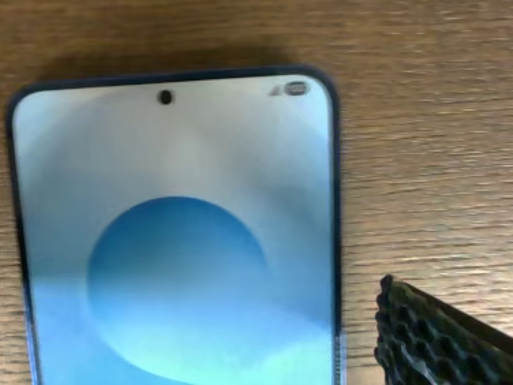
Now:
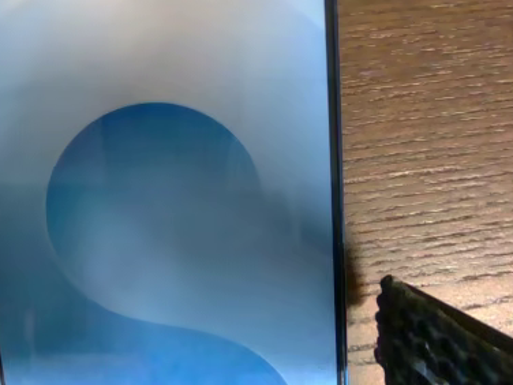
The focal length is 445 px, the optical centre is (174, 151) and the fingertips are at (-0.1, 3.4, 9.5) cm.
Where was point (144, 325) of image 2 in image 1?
[167, 380]
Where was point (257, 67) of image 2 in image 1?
[268, 171]
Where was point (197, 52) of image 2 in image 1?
[217, 156]
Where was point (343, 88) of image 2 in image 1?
[353, 183]
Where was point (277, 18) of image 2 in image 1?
[289, 130]
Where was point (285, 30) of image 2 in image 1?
[294, 141]
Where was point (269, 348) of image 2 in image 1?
out of view
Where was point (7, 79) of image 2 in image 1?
[61, 173]
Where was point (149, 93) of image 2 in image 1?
[175, 188]
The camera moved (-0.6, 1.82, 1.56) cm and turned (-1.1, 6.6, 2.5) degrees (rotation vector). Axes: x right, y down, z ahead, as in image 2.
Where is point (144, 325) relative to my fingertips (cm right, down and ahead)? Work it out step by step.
Same point in image 1: (167, 380)
Lens distortion: small
With the camera's turn undone = (167, 380) rotated by (1.1, -6.6, -2.5) degrees = (126, 372)
Disparity in y = 372 - 325 = 47 px
Pixels from centre = 372 - 151 = 221 px
Depth = (focal length * move down - pixels from centre * move ahead) / disparity = (445 * 1.82 - 221 * 1.56) / 47 = (809.9 - 344.76) / 47 = 465.14 / 47 = 9.9 cm
Right of the camera = (x - centre x) * depth / focal length = (144 - 174) * 9.9 / 445 = -0.7 cm
Down from the camera = (y - centre y) * depth / focal length = (325 - 151) * 9.9 / 445 = 3.9 cm
From the fingertips = (right, down, depth) - fingertips = (-0.7, 3.9, 9.9) - (-0.1, 3.4, 9.5) = (-0.6, 0.5, 0.4) cm
Between the fingers? yes
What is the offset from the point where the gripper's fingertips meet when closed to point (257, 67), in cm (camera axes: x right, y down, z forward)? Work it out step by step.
Same point in image 1: (268, 171)
Lens distortion: small
With the camera's turn undone = (268, 171) rotated by (1.1, -6.6, -2.5) degrees = (216, 159)
Disparity in y = 159 - 67 = 92 px
Pixels from centre = 159 - 151 = 8 px
Depth = (focal length * move down - pixels from centre * move ahead) / disparity = (445 * 1.82 - 8 * 1.56) / 92 = (809.9 - 12.48) / 92 = 797.42 / 92 = 8.7 cm
Right of the camera = (x - centre x) * depth / focal length = (257 - 174) * 8.7 / 445 = 1.6 cm
Down from the camera = (y - centre y) * depth / focal length = (67 - 151) * 8.7 / 445 = -1.6 cm
From the fingertips = (right, down, depth) - fingertips = (1.6, -1.6, 8.7) - (-0.1, 3.4, 9.5) = (1.7, -5.0, -0.8) cm
Between the fingers? no
